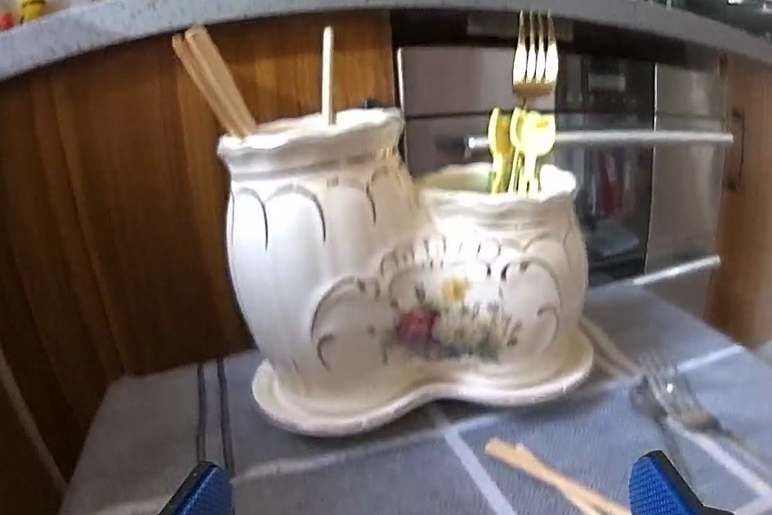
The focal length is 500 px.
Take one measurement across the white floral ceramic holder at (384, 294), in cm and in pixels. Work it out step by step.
Actual span: about 16.0 cm
Edges: (235, 289), (581, 235)
Span in the image = sqrt((581 - 235)^2 + (289 - 235)^2) = 350 px
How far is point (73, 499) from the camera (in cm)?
20.1
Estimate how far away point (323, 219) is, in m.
0.189
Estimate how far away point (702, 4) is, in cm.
72.6
